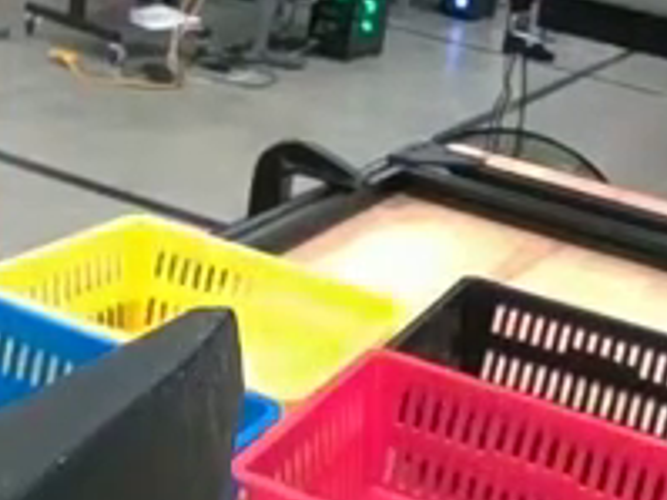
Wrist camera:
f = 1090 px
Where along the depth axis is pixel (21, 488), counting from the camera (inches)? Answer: 3.0 in
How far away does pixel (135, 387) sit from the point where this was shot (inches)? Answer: 3.6 in
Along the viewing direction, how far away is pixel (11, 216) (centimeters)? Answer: 260.9 cm
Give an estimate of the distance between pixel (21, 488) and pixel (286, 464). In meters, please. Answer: 0.315 m
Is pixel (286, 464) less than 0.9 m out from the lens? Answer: Yep
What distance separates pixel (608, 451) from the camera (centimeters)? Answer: 40.6 cm
